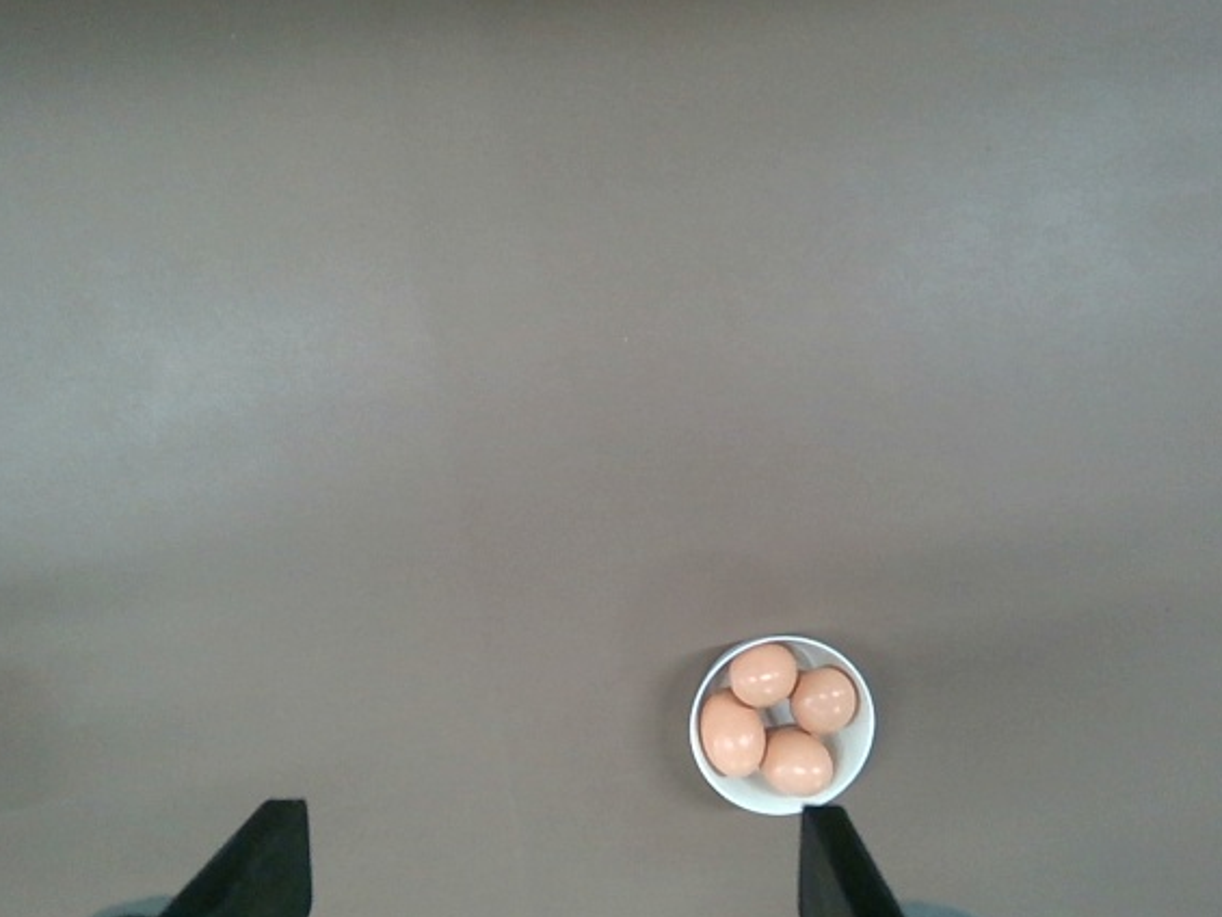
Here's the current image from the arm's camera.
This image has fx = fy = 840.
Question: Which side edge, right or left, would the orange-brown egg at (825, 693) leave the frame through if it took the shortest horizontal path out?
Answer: right

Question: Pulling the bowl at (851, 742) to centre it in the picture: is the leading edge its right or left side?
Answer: left

